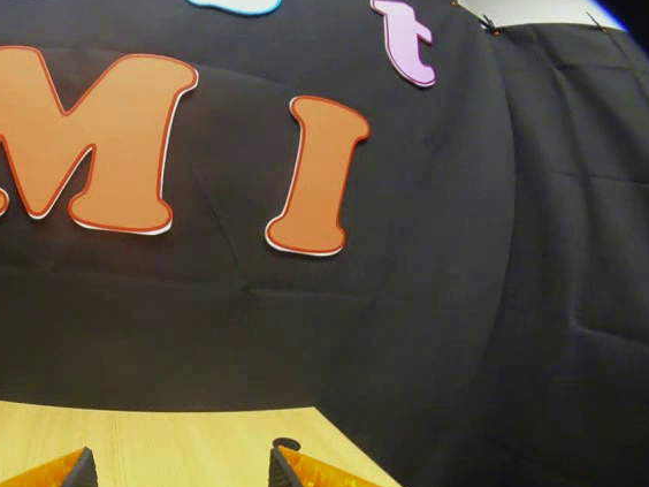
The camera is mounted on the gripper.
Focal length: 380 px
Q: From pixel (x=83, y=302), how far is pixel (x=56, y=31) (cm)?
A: 45.5 centimeters
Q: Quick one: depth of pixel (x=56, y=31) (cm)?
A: 32.8 centimeters
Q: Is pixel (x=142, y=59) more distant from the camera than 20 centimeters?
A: yes
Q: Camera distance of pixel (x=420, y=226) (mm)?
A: 706 millimeters
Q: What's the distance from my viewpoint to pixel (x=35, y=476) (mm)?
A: 72 millimeters
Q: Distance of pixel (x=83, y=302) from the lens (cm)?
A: 42.3 centimeters
